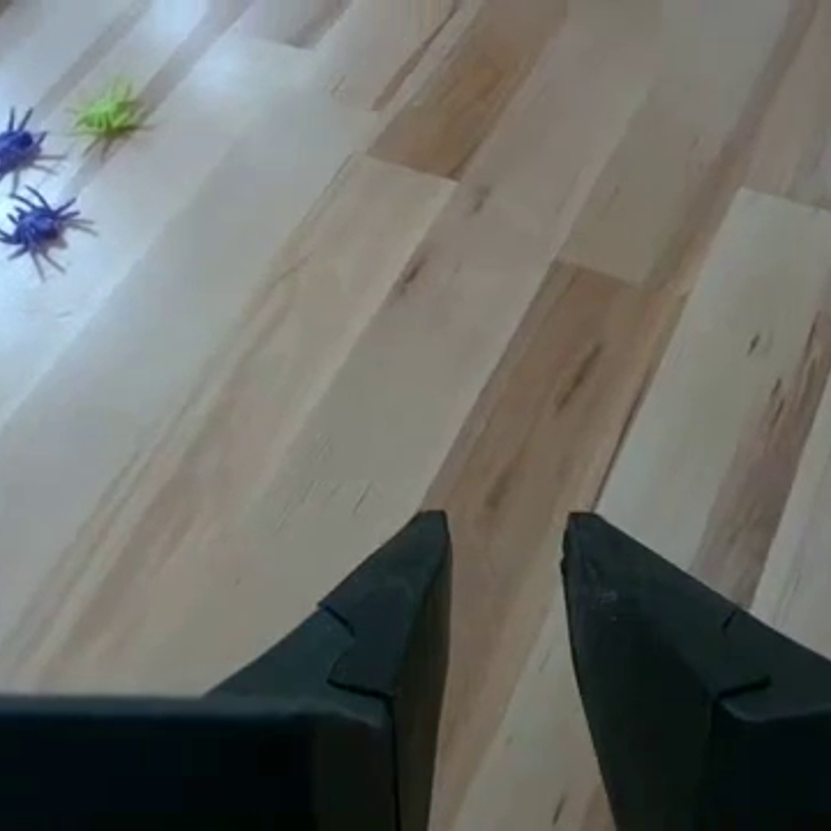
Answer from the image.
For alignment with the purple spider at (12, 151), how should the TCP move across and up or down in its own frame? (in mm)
Left 185mm, up 56mm.
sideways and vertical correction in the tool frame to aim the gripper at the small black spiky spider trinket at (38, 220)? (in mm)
Left 163mm, up 31mm.
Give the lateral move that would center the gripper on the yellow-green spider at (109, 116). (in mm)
Left 147mm.
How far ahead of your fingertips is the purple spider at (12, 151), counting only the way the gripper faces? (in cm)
21.9cm.
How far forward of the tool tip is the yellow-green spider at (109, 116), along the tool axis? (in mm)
227mm.
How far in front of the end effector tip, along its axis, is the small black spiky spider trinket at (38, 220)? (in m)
0.190m.
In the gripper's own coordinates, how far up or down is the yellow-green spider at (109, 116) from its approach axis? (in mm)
Up 69mm.
